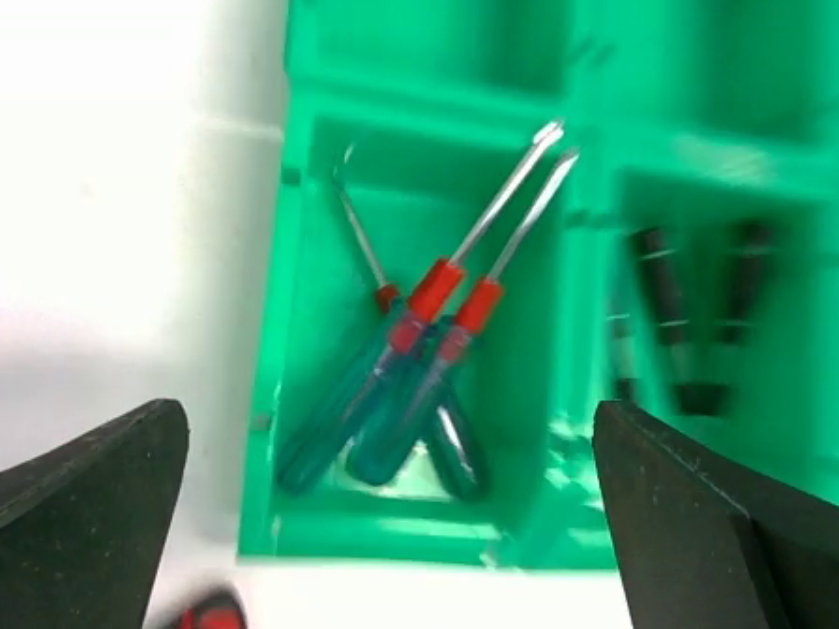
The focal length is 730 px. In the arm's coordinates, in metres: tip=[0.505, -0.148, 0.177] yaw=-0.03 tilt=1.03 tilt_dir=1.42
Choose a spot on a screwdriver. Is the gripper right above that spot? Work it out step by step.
Screwdriver: at (384, 446)
Going straight down, the gripper lands at: (326, 425)
Gap right in the image ≈ 0.025 m
Gap up in the image ≈ -0.009 m
Image right, in the arm's axes = (cos(yaw), sin(yaw)) = (cos(-0.03), sin(-0.03)) = (1.000, -0.030)
Image up, in the arm's axes = (-sin(yaw), cos(yaw)) = (0.030, 1.000)
Move = gap right * image right + gap up * image up = 0.025 * (1.000, -0.030) + (-0.009) * (0.030, 1.000) = (0.025, -0.010) m
Goal = tip + move = (0.505, -0.148) + (0.025, -0.010) = (0.530, -0.158) m
Distance to move = sqrt(0.025^2 + (-0.010)^2) = 0.027 m
Lined up (within 0.02 m)? 0.027 >= 0.02, so no
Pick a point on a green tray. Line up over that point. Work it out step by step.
Green tray: at (746, 53)
Going straight down, the gripper lands at: (326, 425)
Gap right in the image ≈ 0.212 m
Gap up in the image ≈ 0.189 m
Image right, in the arm's axes = (cos(yaw), sin(yaw)) = (cos(-0.03), sin(-0.03)) = (1.000, -0.030)
Image up, in the arm's axes = (-sin(yaw), cos(yaw)) = (0.030, 1.000)
Move = gap right * image right + gap up * image up = 0.212 * (1.000, -0.030) + 0.189 * (0.030, 1.000) = (0.218, 0.183) m
Goal = tip + move = (0.505, -0.148) + (0.218, 0.183) = (0.723, 0.035) m
Distance to move = sqrt(0.218^2 + 0.183^2) = 0.285 m
Lined up to begin with (within 0.02 m)? 0.285 >= 0.02, so no
